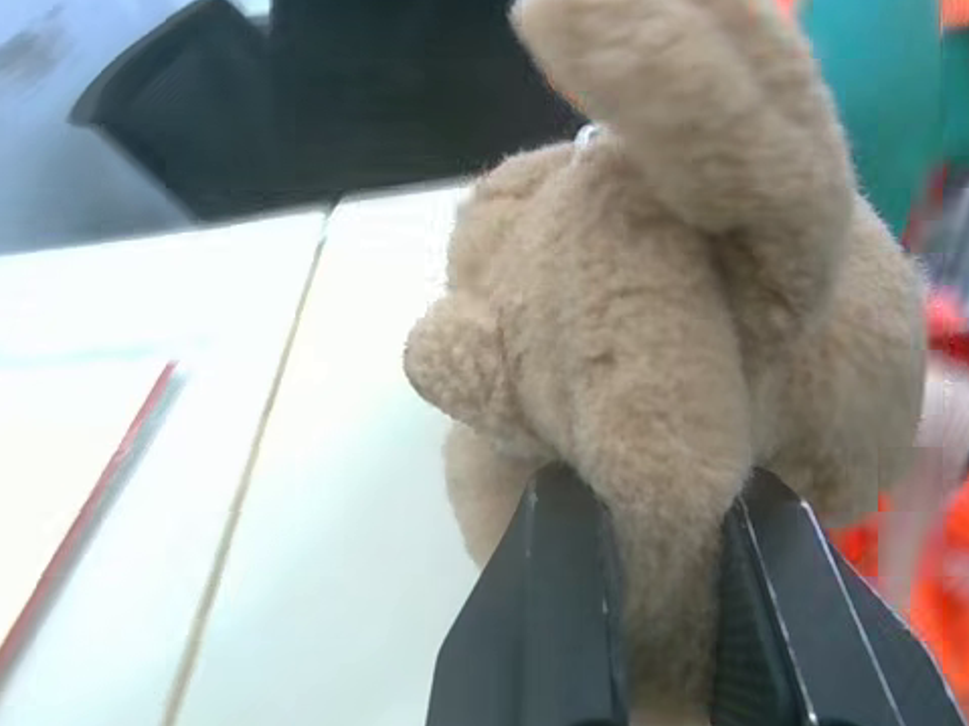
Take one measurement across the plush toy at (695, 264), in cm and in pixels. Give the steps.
Physical size: about 6.6 cm
Opposite edges: (459, 524), (834, 113)
Size in pixels = sqrt((834 - 459)^2 + (524 - 113)^2) = 556 px
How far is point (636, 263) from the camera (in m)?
0.078
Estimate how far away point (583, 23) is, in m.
0.065
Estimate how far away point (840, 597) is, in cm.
6.5
